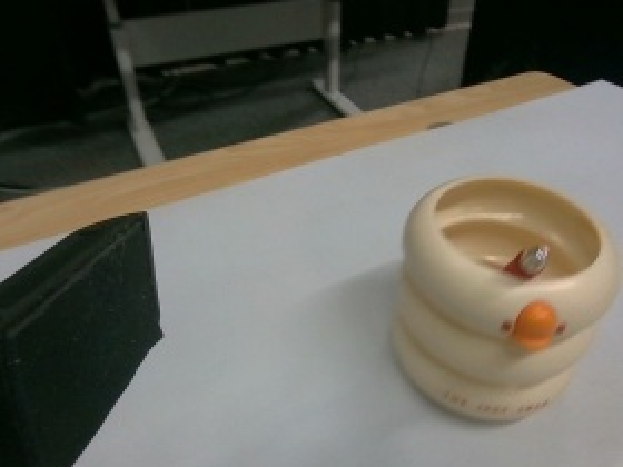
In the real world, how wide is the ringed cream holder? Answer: 9.8 centimetres
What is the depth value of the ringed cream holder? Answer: 20.5 centimetres
